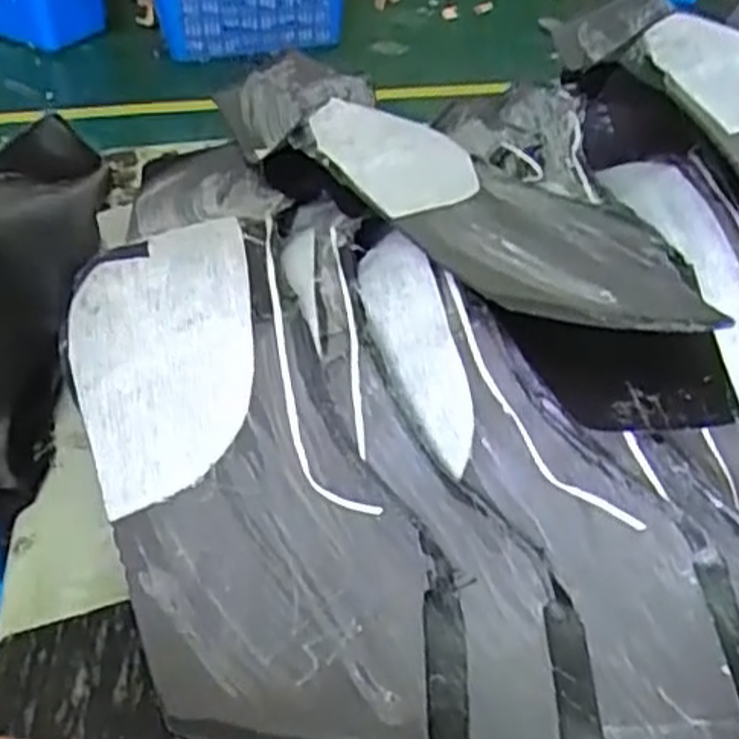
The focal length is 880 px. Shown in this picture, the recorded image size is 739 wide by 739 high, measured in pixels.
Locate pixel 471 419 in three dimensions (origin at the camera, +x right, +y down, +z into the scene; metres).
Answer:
(0.031, 0.015, 0.266)

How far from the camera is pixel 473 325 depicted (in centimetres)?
27.1

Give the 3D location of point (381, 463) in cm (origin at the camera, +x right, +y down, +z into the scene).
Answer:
(0.4, 2.8, 26.3)

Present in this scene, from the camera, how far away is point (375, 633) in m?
0.24

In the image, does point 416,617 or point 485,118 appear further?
point 485,118

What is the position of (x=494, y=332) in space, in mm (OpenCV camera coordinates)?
(38, -11, 267)

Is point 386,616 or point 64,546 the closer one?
point 386,616

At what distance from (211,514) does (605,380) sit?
124 mm

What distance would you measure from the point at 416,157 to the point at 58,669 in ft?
0.71

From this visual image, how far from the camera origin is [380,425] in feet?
0.87

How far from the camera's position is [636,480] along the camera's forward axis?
257 mm

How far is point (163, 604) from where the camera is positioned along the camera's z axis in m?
0.24

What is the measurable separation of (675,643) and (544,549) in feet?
0.14

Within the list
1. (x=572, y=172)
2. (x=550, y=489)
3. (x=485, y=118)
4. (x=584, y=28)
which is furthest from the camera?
(x=584, y=28)

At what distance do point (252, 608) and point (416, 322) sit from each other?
0.331ft

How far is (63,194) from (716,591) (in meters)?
0.36

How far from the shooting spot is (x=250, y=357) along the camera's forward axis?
0.27m

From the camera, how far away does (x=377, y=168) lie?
32.2 cm

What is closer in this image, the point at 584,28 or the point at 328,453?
the point at 328,453

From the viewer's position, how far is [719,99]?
11.96 inches

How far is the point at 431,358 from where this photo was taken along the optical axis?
27.3 cm

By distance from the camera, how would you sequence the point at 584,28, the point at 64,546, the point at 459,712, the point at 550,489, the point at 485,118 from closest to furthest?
the point at 459,712 → the point at 550,489 → the point at 64,546 → the point at 485,118 → the point at 584,28

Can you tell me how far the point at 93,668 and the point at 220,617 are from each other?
0.154 feet
